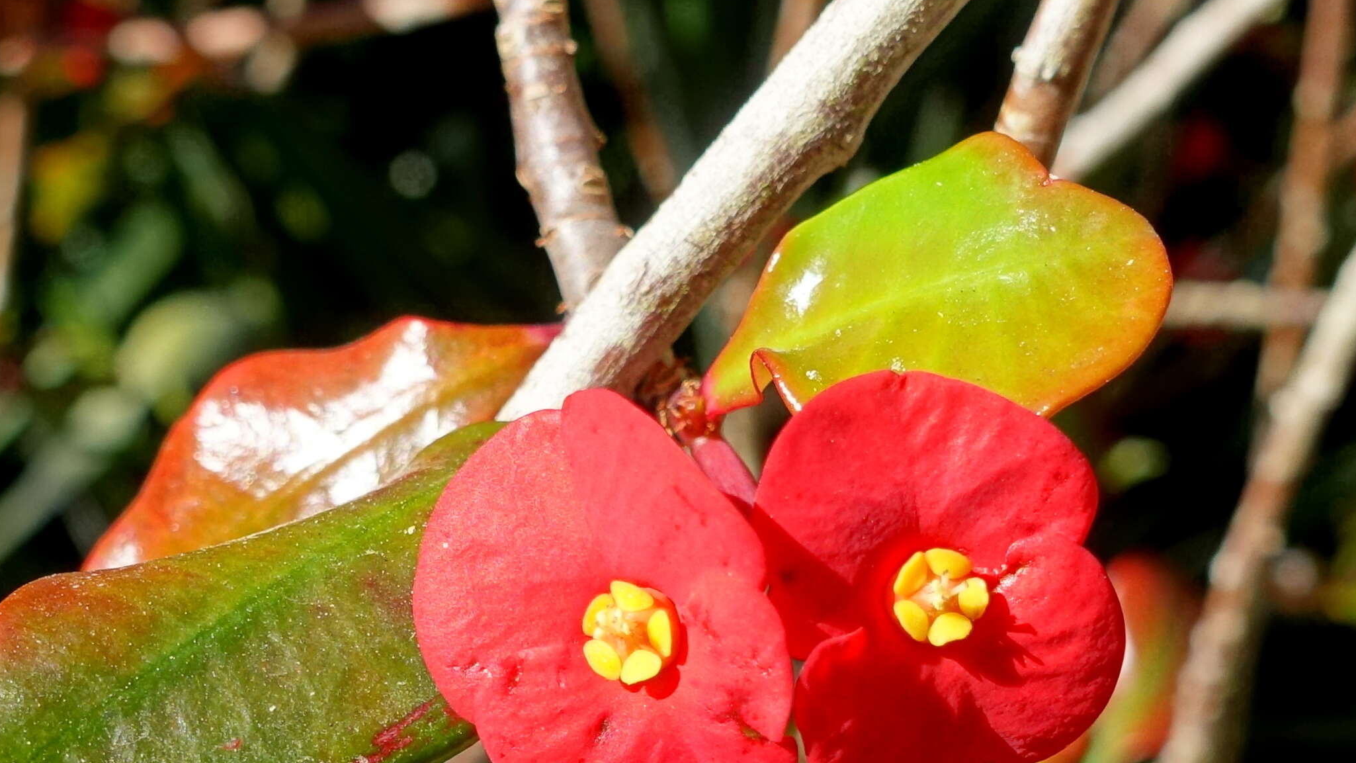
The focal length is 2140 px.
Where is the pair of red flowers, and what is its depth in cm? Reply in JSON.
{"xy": [697, 641], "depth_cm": 12.3}
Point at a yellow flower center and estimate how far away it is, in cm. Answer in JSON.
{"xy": [938, 597], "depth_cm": 12.5}
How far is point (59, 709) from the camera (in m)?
0.122
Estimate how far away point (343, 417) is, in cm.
14.9
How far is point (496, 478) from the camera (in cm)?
12.3
